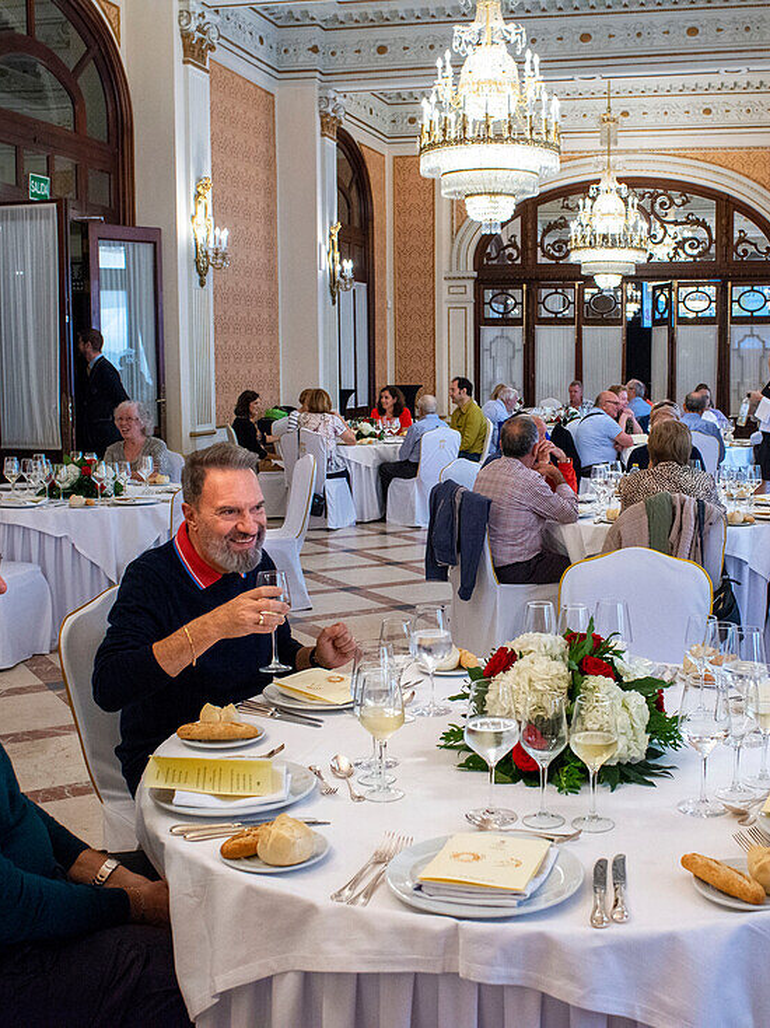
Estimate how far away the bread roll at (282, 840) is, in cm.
186.9
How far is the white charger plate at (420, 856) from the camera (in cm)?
177.2
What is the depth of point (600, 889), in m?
1.73
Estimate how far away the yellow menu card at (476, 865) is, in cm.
179.9
